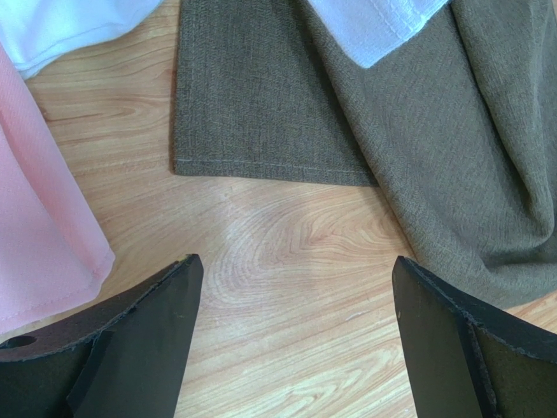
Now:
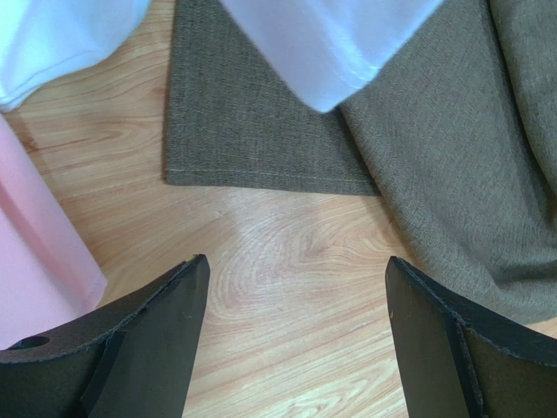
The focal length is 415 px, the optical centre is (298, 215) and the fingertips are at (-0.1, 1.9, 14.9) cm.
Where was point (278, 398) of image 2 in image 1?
[277, 385]
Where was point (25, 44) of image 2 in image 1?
[50, 9]
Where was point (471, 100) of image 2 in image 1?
[455, 95]
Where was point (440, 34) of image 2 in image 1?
[425, 32]
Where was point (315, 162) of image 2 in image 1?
[315, 154]
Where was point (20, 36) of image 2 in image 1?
[45, 2]
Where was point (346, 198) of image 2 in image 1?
[345, 189]
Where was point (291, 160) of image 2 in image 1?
[293, 151]
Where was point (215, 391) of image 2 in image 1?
[215, 376]
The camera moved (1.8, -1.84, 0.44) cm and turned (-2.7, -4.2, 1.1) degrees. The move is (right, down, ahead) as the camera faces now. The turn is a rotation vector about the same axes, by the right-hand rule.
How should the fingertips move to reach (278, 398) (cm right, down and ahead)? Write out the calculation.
Match in image 1: (277, 385)
Lens distortion: small
Without the rotation = (277, 385) rotated by (2.7, 4.2, -1.1) degrees = (311, 363)
Disparity in y = 363 − 398 = -35 px
Pixels from centre = 363 − 215 = 148 px
Depth = (focal length × move down − pixels from centre × move ahead) / disparity = (415 × (-1.84) − 148 × 0.44) / (-35) = (-763.6 − 65.12) / (-35) = -828.72 / (-35) = 23.7 cm
Right of the camera = (x − centre x) × depth / focal length = (278 − 298) × 23.7 / 415 = -1.1 cm
Down from the camera = (y − centre y) × depth / focal length = (398 − 215) × 23.7 / 415 = 10.5 cm
Offset = (right, down, depth) − fingertips = (-1.1, 10.5, 23.7) − (-0.1, 1.9, 14.9) = (-1.0, 8.6, 8.8) cm
If I closed now, would that point be between the fingertips? no
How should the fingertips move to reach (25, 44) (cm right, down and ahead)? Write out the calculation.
Match in image 1: (50, 9)
Lens distortion: small
Without the rotation = (50, 9) rotated by (2.7, 4.2, -1.1) degrees = (80, -2)
Disparity in x = 80 − 25 = 55 px
Pixels from centre = 80 − 298 = -218 px
Depth = (focal length × move right − pixels from centre × move ahead) / disparity = (415 × 1.8 − (-218) × 0.44) / 55 = (747 − (-95.92)) / 55 = 842.92 / 55 = 15.3 cm
Right of the camera ≈ -10.2 cm
Down from the camera ≈ -6.4 cm
Offset = (right, down, depth) − fingertips = (-10.2, -6.4, 15.3) − (-0.1, 1.9, 14.9) = (-10.1, -8.3, 0.4) cm
If I closed now, would that point be between the fingertips? no
